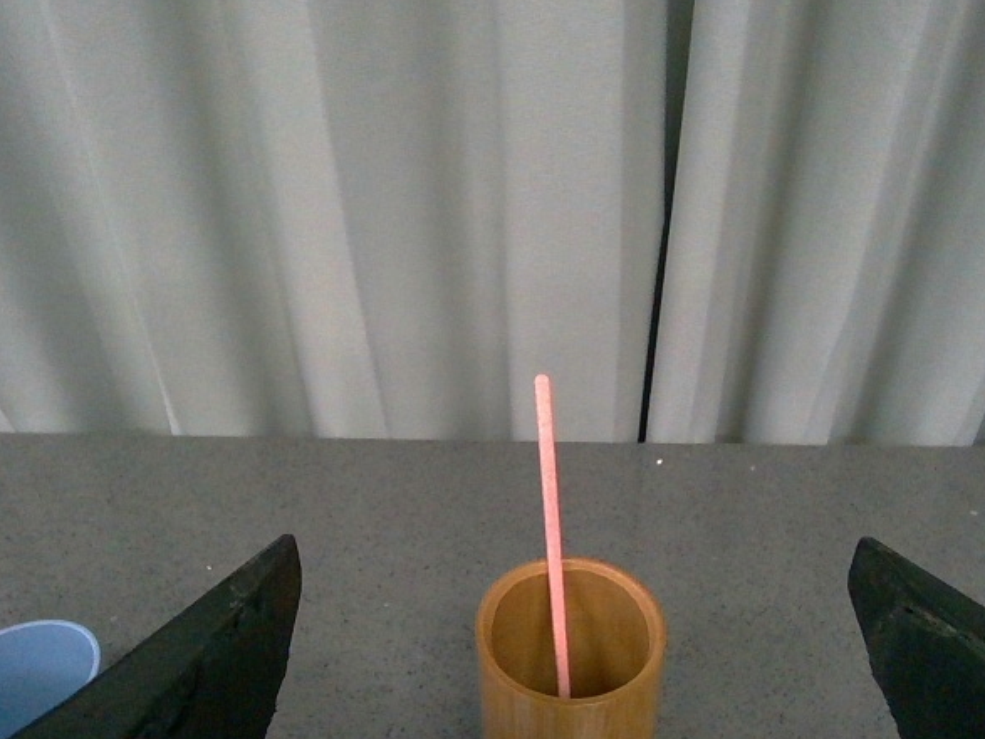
how far sideways is the blue cup from the tool tip
A) 0.24 metres left
B) 0.24 metres right
A) 0.24 metres left
Measured only along the gripper's pointing direction, how far away from the fingertips is the pinkish-red chopstick?
A) 0.32 metres
B) 0.18 metres
C) 0.97 metres
D) 0.56 metres
B) 0.18 metres
In the image seen by the wrist camera, must the arm shift upward or downward to aim at the blue cup?
A) down
B) up
A) down
